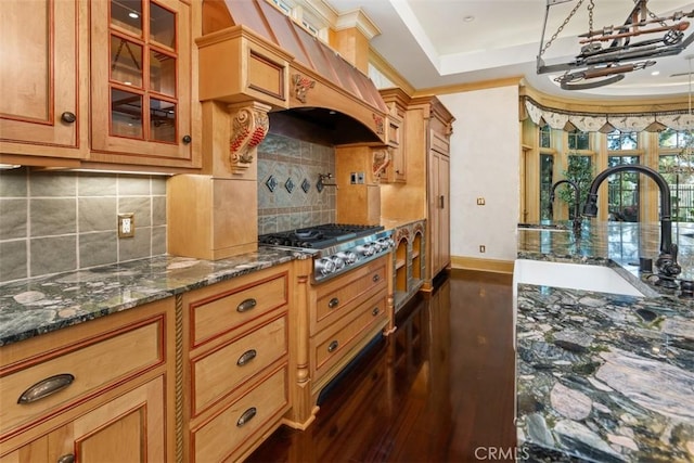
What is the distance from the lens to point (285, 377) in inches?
72.0

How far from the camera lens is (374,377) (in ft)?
7.87

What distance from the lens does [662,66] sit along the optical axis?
5.49 meters

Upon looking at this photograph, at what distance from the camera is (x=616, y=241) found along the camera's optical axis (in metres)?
2.21

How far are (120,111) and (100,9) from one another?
1.18 ft

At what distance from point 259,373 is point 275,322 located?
0.24 meters

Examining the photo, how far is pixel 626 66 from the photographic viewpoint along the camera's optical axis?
2.51 meters

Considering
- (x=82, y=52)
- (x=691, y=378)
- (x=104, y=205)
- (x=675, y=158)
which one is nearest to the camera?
(x=691, y=378)

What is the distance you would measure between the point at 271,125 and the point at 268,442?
6.49 ft

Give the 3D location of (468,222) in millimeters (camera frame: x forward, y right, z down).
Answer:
(5703, 1956, -139)

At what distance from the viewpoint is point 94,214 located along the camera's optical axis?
157 centimetres

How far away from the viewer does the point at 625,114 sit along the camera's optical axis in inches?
265

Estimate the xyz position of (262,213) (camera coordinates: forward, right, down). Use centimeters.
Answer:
(251, -59, -13)

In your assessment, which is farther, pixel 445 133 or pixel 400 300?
pixel 445 133

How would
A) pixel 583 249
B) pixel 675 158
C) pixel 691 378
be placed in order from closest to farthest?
pixel 691 378 → pixel 583 249 → pixel 675 158

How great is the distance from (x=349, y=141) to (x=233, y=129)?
1.62 metres

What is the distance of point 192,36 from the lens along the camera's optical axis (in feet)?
5.58

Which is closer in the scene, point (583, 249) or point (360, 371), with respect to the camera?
point (583, 249)

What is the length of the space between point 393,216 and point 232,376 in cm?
342

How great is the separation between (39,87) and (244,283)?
0.97 meters

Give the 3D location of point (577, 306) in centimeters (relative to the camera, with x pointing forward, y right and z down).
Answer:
(98, 63, 21)

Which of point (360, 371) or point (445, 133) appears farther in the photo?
point (445, 133)

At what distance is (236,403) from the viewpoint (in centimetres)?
153
